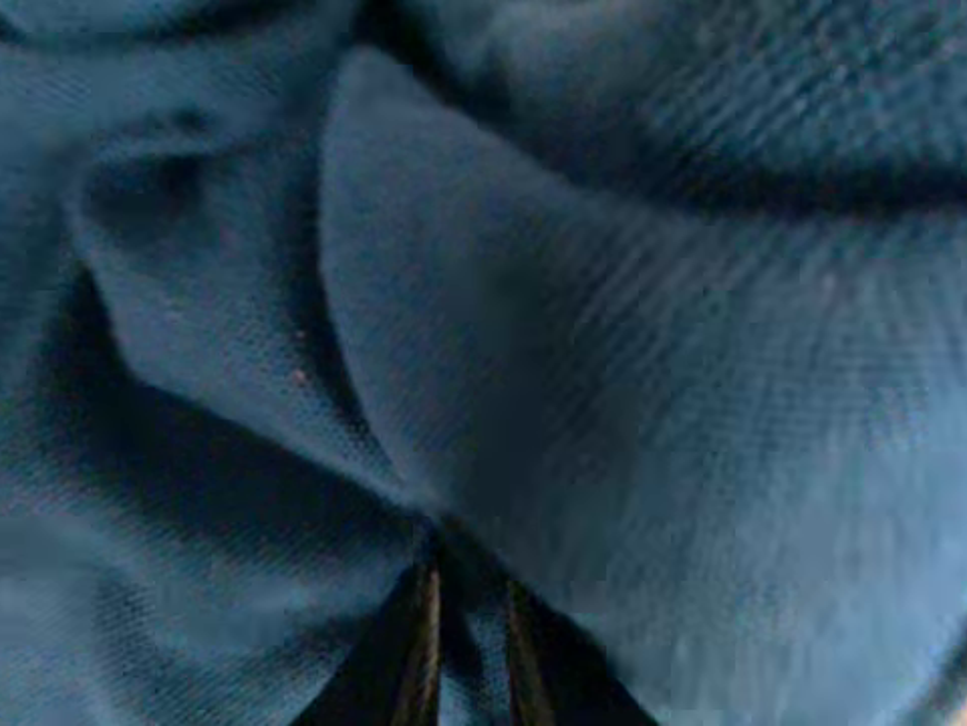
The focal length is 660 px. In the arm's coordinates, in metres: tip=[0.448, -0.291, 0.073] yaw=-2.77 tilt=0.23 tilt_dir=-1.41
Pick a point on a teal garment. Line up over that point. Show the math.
Teal garment: at (595, 295)
Going straight down, the gripper lands at: (473, 596)
Gap right in the image ≈ 0.011 m
Gap up in the image ≈ 0.046 m
Image right, in the arm's axes = (cos(yaw), sin(yaw)) = (cos(-2.77), sin(-2.77)) = (-0.932, -0.363)
Image up, in the arm's axes = (-sin(yaw), cos(yaw)) = (0.363, -0.932)
Move = gap right · image right + gap up · image up = 0.011 · (-0.932, -0.363) + 0.046 · (0.363, -0.932) = (0.006, -0.047) m
Goal = tip + move = (0.448, -0.291) + (0.006, -0.047) = (0.454, -0.338) m
Distance to move = √(0.006² + (-0.047)²) = 0.047 m
Lined up before moving (within 0.02 m)? 0.047 ≥ 0.02, so no
